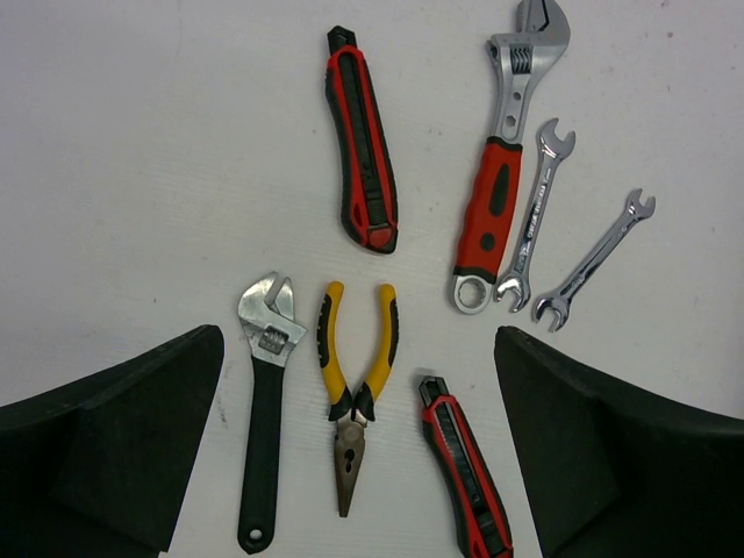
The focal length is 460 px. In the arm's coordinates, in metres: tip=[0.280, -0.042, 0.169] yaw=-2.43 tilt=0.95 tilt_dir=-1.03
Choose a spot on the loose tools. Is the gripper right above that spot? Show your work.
Loose tools: at (360, 151)
Where the gripper would land: (313, 320)
Gap right in the picture ≈ 0.032 m
Gap up in the picture ≈ 0.115 m
Picture right, in the arm's axes = (cos(yaw), sin(yaw)) = (cos(-2.43), sin(-2.43)) = (-0.757, -0.653)
Picture up, in the arm's axes = (-sin(yaw), cos(yaw)) = (0.653, -0.757)
Move = gap right · picture right + gap up · picture up = 0.032 · (-0.757, -0.653) + 0.115 · (0.653, -0.757) = (0.051, -0.108) m
Goal = tip + move = (0.280, -0.042) + (0.051, -0.108) = (0.331, -0.150) m
Length of the move = √(0.051² + (-0.108)²) = 0.119 m
Lined up (within 0.02 m)? 0.119 ≥ 0.02, so no
